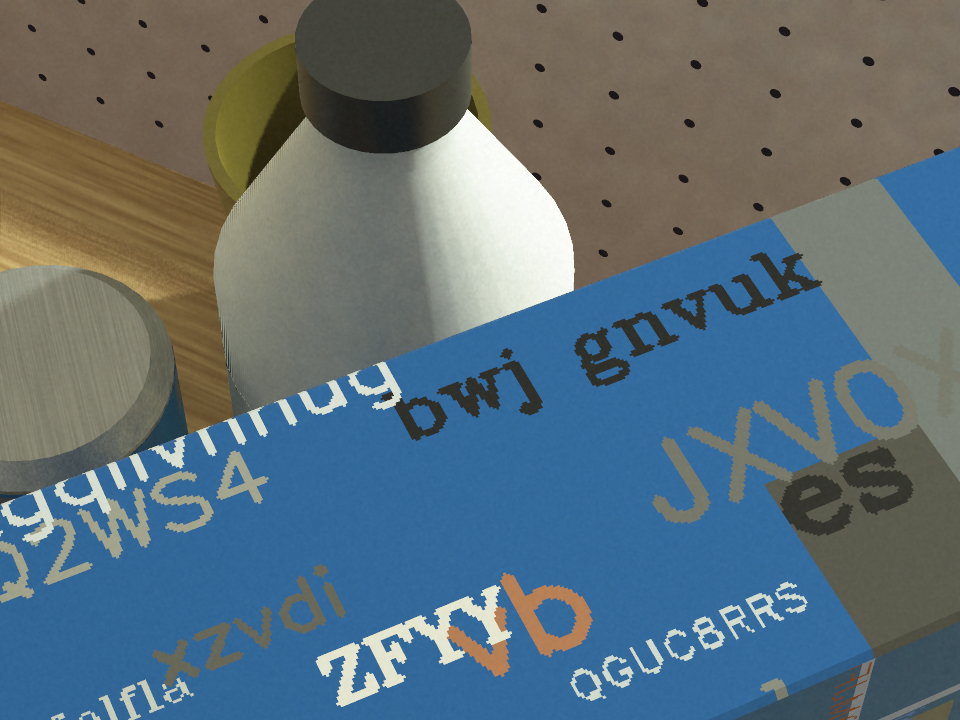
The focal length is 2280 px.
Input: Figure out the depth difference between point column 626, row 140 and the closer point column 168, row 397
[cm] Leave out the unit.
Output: 34.0
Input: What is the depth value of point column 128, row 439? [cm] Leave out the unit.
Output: 41.9
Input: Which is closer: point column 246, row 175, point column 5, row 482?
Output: point column 5, row 482
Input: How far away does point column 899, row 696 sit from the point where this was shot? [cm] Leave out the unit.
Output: 25.3
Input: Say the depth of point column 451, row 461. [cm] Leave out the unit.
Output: 25.6
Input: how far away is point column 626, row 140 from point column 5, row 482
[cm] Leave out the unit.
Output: 39.0
